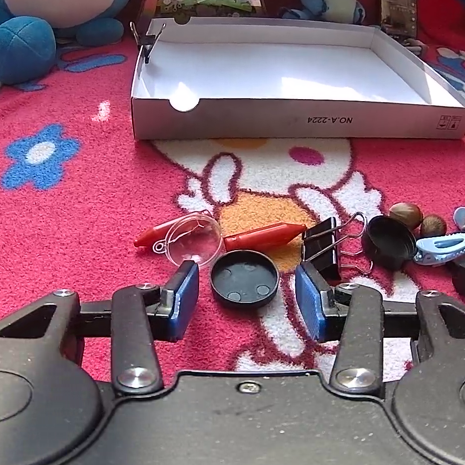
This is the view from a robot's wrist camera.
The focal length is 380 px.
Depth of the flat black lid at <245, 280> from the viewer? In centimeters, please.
Around 17.8 cm
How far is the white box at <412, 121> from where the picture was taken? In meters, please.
Around 0.293 m
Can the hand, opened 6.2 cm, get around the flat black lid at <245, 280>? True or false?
True
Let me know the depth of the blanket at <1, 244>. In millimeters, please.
Around 180 mm
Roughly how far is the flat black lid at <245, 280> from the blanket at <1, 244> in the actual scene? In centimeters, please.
Around 14.2 cm
